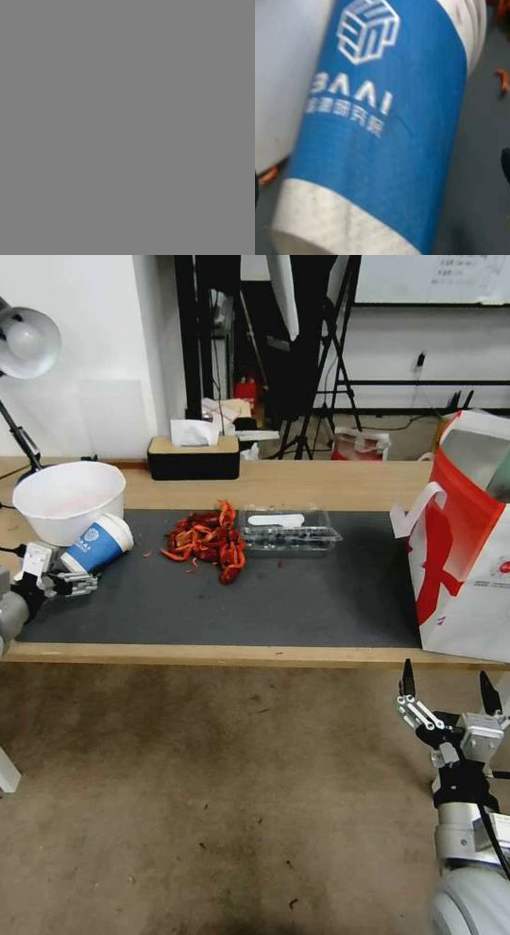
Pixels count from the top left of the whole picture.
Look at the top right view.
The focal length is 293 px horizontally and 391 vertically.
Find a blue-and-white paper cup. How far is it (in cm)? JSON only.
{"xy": [384, 123], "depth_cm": 10.8}
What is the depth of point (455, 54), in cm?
12.7
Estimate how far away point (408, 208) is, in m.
0.105
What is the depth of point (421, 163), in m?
0.110
